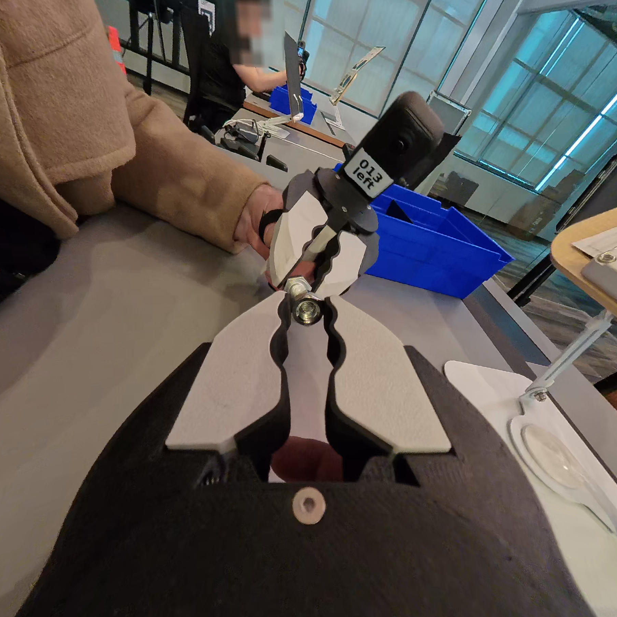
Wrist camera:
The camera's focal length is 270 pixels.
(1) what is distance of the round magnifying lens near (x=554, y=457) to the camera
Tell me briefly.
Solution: Along the camera's viewing axis, the round magnifying lens near (x=554, y=457) is 27.9 cm out.
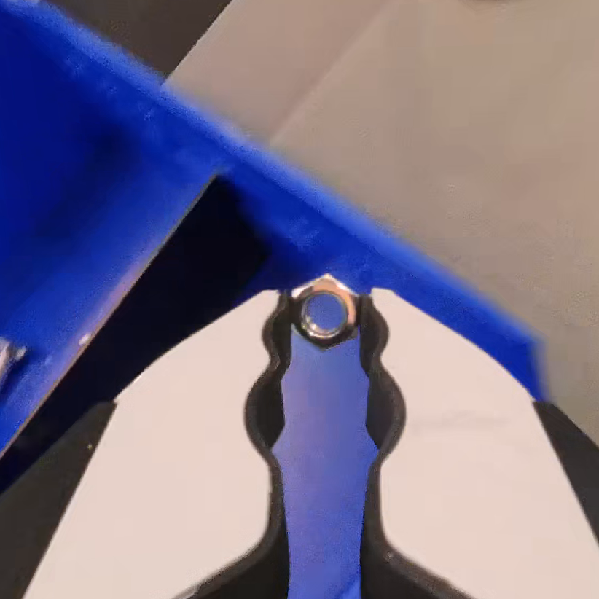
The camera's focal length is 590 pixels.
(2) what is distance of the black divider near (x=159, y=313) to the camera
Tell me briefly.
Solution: Along the camera's viewing axis, the black divider near (x=159, y=313) is 25.7 cm out.
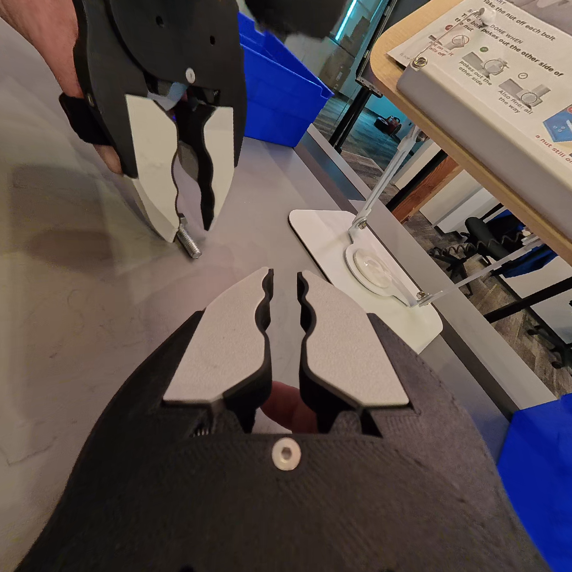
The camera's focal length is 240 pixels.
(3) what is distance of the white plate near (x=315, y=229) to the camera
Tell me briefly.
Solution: Along the camera's viewing axis, the white plate near (x=315, y=229) is 31.7 cm out.
